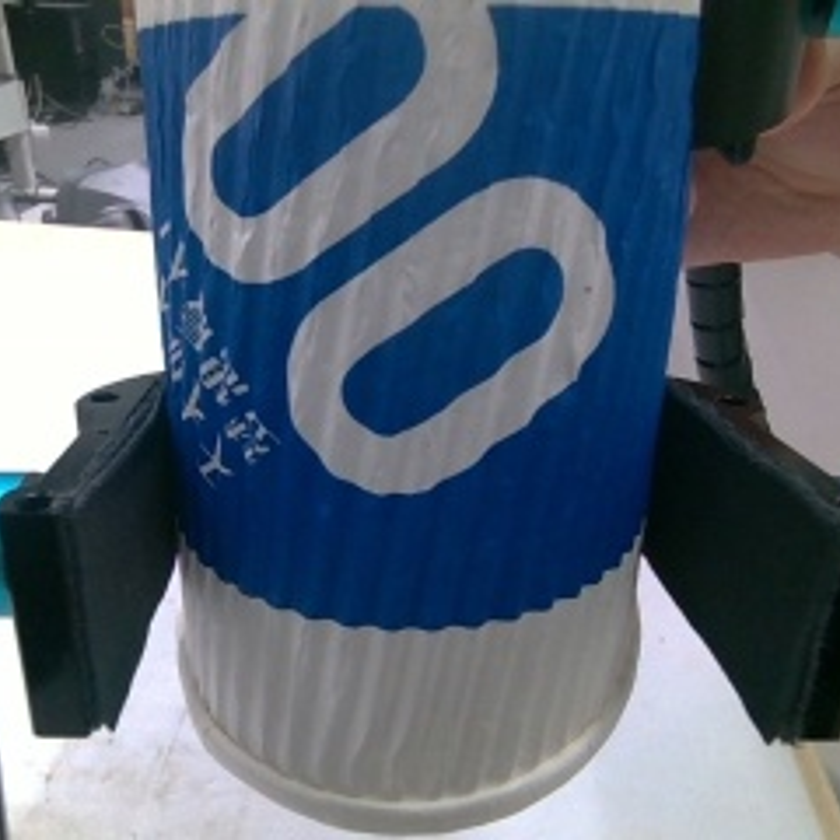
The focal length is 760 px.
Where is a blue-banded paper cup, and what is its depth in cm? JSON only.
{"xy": [418, 152], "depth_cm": 6.5}
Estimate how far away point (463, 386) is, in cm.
7.2
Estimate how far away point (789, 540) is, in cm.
7.5
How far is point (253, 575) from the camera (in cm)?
8.4
